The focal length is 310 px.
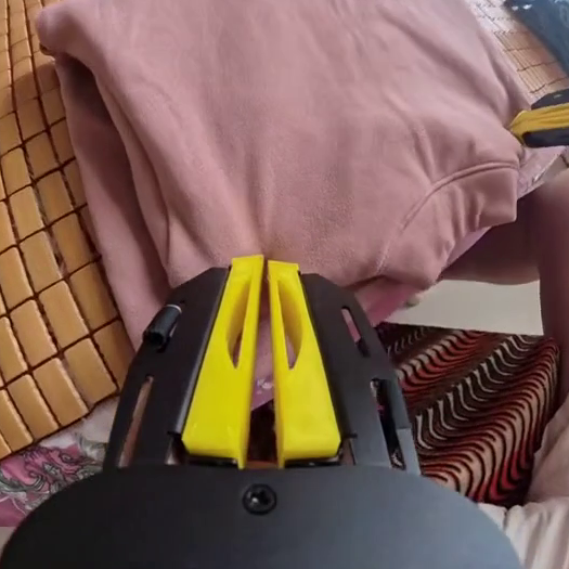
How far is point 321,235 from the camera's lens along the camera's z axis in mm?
171

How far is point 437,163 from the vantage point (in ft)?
0.65

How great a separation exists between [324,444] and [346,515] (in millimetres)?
19

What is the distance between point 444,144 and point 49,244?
0.28m

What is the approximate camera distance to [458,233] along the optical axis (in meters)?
0.21

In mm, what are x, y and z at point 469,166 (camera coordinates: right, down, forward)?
(148, -90, 205)

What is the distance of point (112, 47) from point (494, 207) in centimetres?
30.2

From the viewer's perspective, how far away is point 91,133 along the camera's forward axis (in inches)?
6.22

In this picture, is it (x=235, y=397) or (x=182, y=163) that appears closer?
(x=235, y=397)

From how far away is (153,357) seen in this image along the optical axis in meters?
0.08

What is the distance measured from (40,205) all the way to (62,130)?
5.9 cm

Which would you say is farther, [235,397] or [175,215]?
[175,215]

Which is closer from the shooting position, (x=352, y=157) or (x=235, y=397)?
(x=235, y=397)

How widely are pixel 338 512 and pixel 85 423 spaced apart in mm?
164

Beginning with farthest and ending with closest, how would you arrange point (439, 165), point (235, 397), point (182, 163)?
point (439, 165) → point (182, 163) → point (235, 397)

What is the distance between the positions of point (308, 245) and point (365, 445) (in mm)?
121

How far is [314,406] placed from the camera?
0.236 feet

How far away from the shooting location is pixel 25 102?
0.521 feet

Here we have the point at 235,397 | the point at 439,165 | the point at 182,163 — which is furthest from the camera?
the point at 439,165

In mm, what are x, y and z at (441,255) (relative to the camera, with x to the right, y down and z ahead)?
(112, -19, 201)

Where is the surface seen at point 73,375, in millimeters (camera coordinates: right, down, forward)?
(-120, 54, 145)

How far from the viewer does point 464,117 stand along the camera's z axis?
0.21 metres

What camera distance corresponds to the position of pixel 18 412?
132 millimetres
